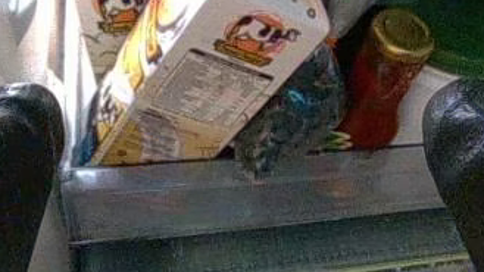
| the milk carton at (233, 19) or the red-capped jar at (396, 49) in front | The milk carton. |
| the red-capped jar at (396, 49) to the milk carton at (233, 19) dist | 10.7 cm. |
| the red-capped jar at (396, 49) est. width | 3.5 cm. |
